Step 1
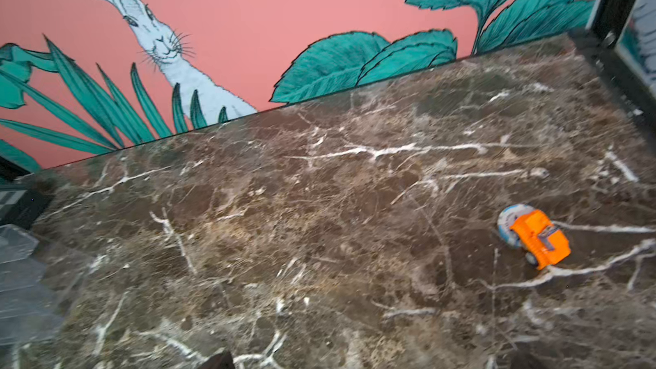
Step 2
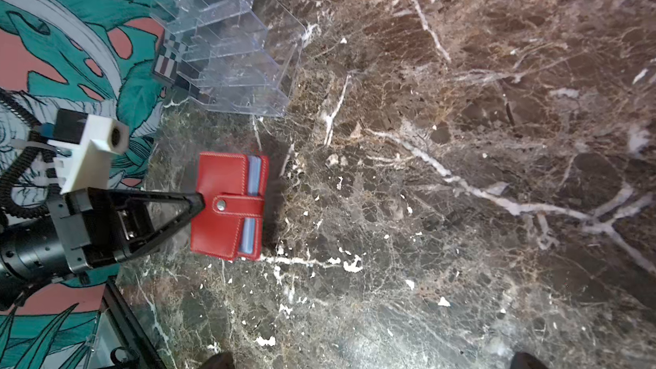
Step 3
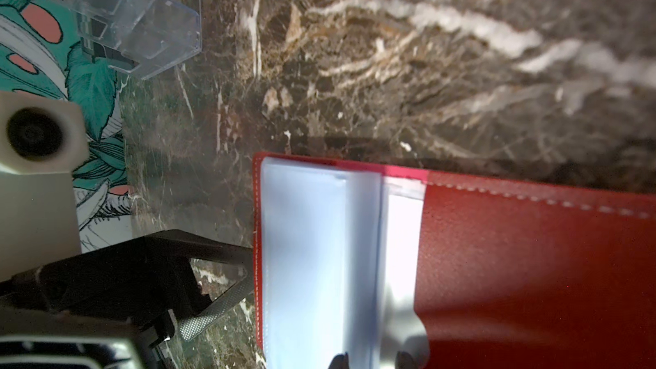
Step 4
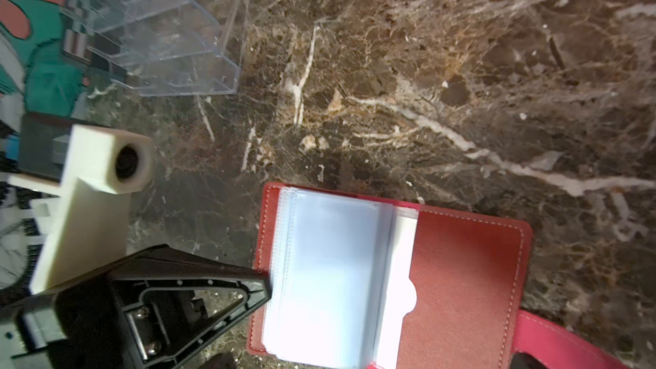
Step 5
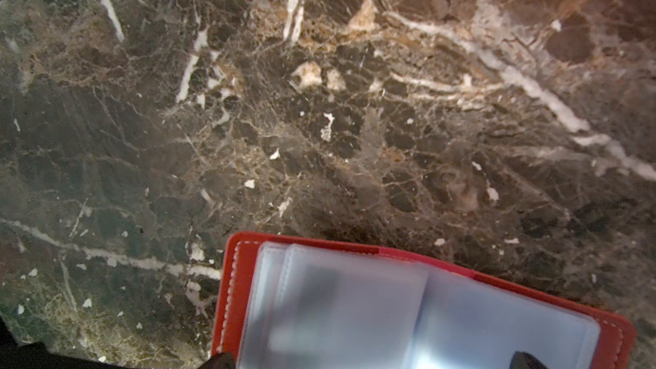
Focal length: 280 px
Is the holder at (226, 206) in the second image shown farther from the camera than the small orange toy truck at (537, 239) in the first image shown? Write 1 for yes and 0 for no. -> 1
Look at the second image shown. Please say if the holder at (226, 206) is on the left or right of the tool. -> left
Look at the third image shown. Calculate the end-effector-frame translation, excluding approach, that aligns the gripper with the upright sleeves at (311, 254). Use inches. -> 0.9 inches to the left and 1.1 inches up
